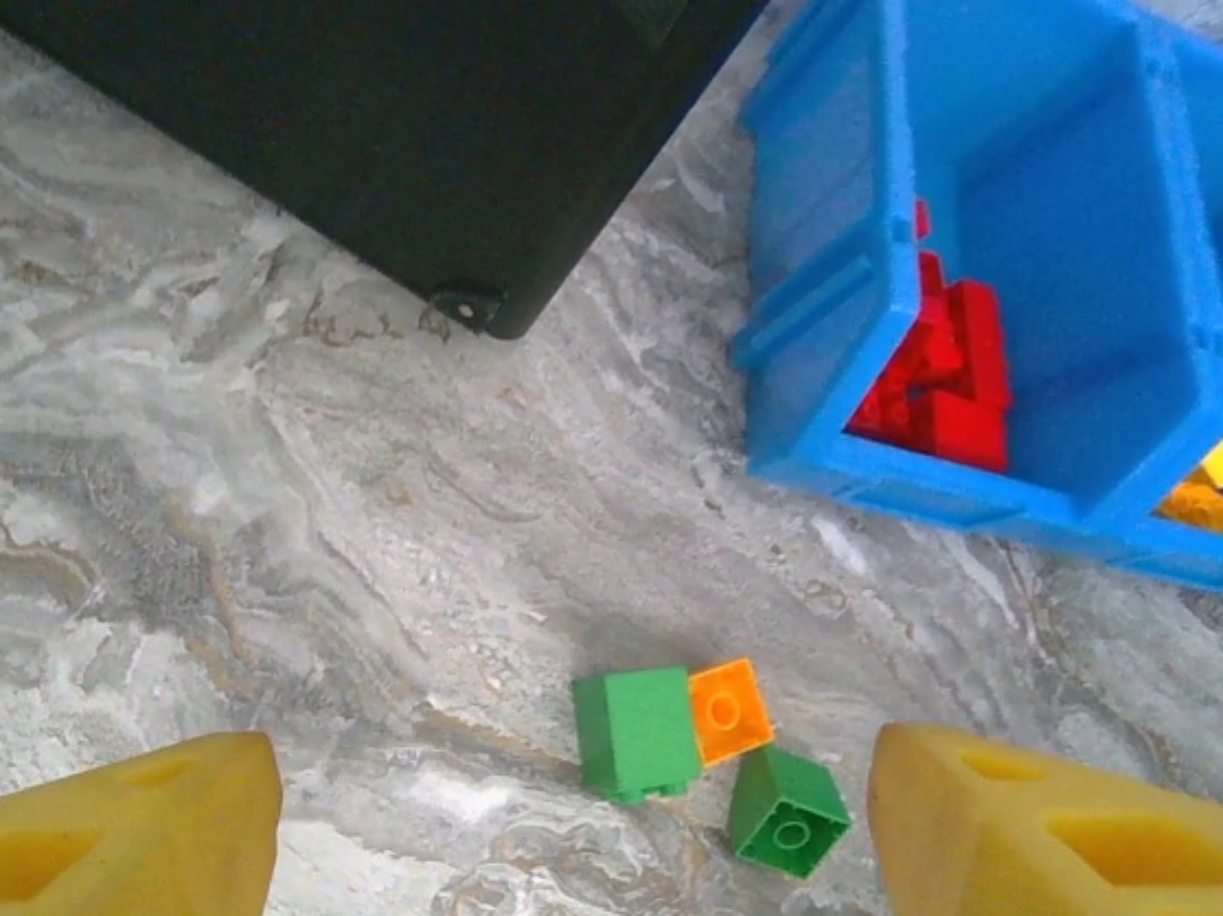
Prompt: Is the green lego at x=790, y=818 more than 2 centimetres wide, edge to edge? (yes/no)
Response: yes

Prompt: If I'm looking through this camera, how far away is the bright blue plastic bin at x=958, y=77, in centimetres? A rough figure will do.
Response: 42 centimetres

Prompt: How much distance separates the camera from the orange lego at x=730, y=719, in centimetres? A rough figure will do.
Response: 32 centimetres

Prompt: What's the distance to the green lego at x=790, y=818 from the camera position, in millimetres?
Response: 310 millimetres

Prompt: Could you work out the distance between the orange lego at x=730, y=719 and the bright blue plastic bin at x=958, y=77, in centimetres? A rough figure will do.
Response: 33 centimetres

